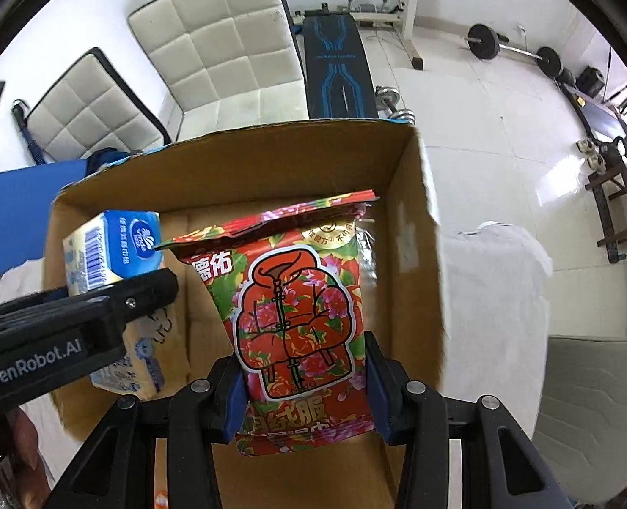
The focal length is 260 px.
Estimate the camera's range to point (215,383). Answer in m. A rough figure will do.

0.08 meters

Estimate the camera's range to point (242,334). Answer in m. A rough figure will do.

0.09 meters

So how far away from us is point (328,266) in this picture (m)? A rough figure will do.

0.09 meters

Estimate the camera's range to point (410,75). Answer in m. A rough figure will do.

1.12 meters

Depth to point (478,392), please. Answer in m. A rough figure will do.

0.20 meters

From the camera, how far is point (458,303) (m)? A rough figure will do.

0.22 meters

